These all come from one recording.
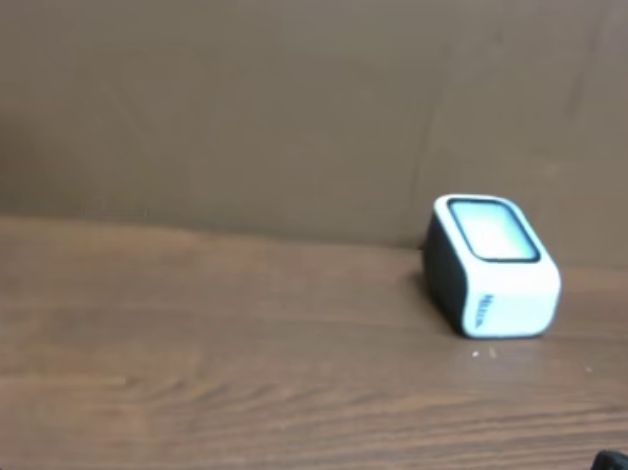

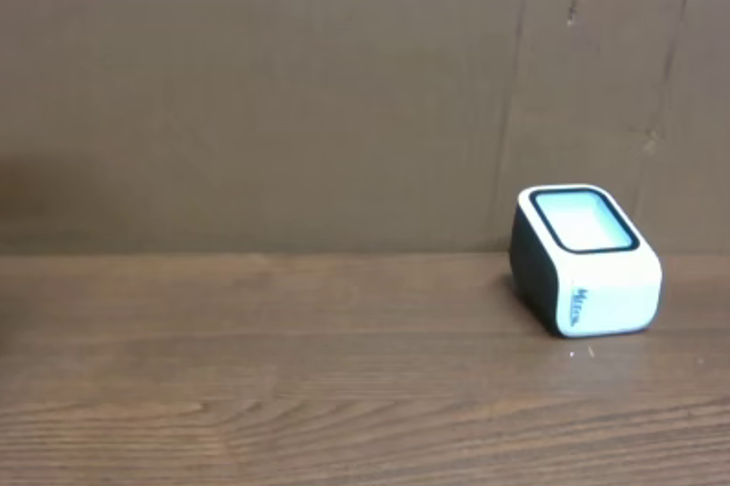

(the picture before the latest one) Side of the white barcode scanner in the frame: right.
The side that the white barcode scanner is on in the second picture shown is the right.
